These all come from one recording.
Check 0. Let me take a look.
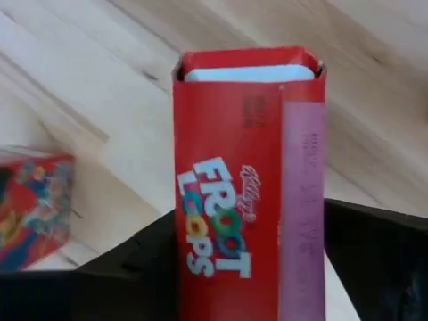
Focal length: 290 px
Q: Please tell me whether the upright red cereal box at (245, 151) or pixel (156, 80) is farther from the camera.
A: Pixel (156, 80)
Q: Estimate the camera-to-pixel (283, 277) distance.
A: 6.9 cm
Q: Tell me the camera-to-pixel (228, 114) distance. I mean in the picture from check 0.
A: 6.8 cm
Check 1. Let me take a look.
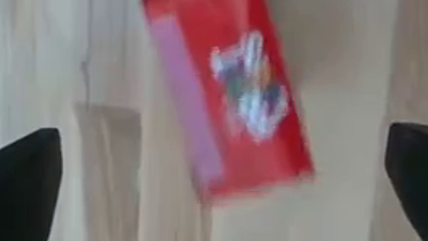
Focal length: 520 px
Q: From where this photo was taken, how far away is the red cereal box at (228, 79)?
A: 18.0 cm
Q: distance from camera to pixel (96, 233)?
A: 34.1 cm
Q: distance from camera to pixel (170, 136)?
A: 32.0 cm
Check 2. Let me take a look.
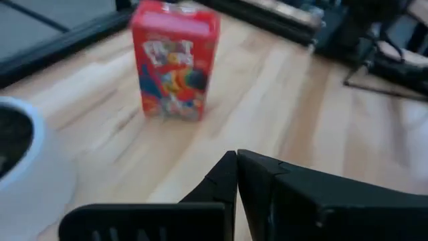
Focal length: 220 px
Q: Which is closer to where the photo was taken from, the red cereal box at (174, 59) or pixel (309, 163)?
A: The red cereal box at (174, 59)
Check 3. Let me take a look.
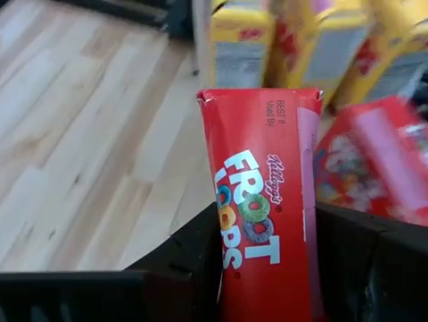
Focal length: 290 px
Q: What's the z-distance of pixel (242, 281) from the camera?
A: 7.8 cm
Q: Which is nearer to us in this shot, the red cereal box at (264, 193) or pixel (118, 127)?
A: The red cereal box at (264, 193)
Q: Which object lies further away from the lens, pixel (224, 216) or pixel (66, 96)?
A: Pixel (66, 96)
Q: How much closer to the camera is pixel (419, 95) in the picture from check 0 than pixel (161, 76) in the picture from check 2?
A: 4.6 cm
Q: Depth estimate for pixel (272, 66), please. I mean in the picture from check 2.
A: 38.7 cm
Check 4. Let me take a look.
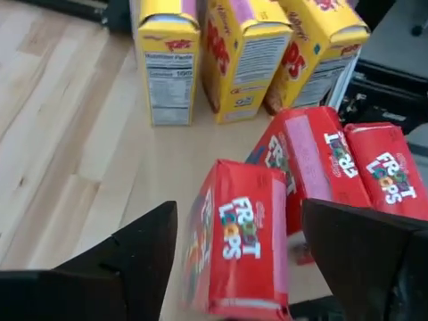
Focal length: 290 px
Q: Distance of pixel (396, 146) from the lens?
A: 17.2 cm
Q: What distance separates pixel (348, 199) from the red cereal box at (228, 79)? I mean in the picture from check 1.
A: 16.8 cm
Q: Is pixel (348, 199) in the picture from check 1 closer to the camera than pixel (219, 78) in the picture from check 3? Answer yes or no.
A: No
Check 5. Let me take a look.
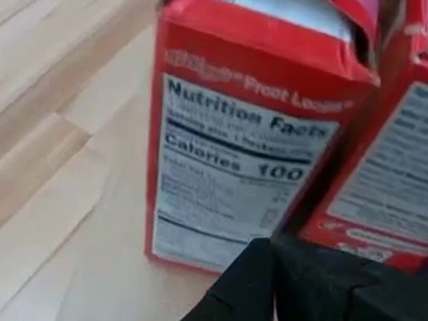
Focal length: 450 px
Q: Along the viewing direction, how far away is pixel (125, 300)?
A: 34.0 cm
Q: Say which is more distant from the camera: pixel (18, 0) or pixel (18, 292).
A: Pixel (18, 0)
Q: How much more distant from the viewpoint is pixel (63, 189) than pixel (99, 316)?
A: 5.5 cm
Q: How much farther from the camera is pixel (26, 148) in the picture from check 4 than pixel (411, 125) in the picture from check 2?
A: 7.9 cm
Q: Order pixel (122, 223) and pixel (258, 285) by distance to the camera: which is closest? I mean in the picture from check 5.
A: Pixel (258, 285)
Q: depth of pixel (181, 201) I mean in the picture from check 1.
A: 33.0 cm
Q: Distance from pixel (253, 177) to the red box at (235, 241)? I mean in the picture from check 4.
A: 3.4 cm
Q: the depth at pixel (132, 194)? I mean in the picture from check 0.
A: 24.4 cm
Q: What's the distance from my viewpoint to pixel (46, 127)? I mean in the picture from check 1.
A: 32.6 cm
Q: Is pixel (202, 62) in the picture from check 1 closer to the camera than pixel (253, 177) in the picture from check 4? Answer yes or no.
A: No
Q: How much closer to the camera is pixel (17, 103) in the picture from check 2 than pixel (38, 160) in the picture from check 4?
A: 22.9 cm
